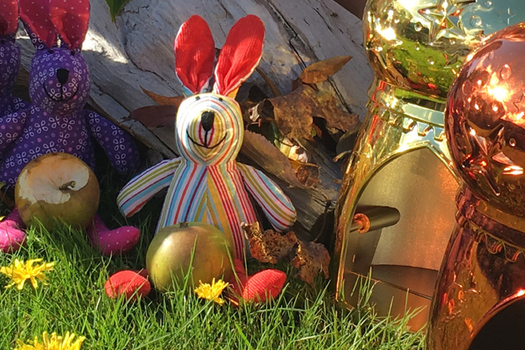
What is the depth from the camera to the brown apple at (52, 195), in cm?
72.9
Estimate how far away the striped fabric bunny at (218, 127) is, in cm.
70.5
